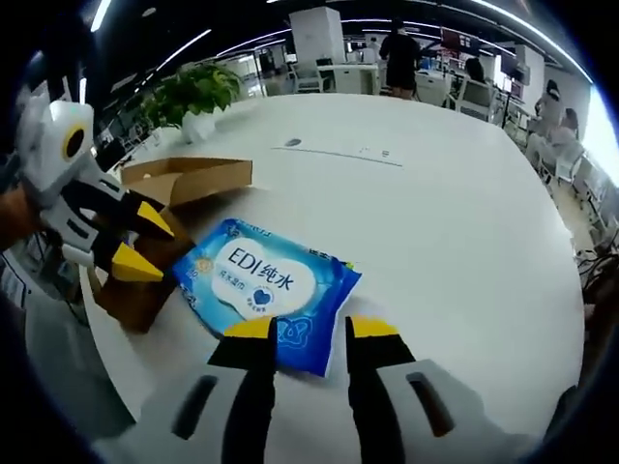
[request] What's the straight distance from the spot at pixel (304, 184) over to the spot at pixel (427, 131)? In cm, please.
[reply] Straight line: 38.8 centimetres.
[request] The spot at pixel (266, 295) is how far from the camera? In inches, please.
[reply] Depth: 6.7 inches.
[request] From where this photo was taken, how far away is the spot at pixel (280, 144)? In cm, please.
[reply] Approximately 45.7 centimetres.
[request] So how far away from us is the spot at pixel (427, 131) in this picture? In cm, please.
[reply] About 43.7 centimetres from the camera.
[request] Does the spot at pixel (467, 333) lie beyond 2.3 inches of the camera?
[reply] yep
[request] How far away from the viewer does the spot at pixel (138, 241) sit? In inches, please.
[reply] It's 6.6 inches away.
